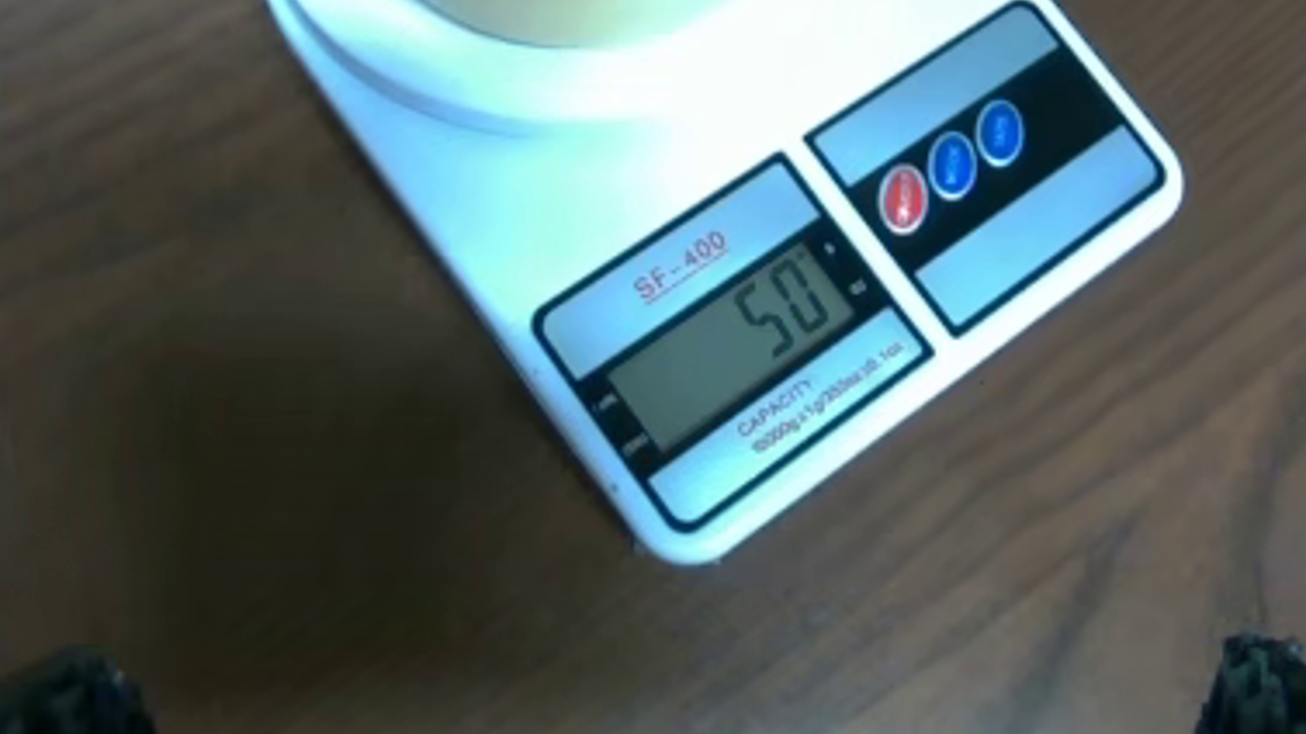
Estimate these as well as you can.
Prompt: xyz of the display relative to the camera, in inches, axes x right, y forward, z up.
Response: 0.8, 9.4, 0.1

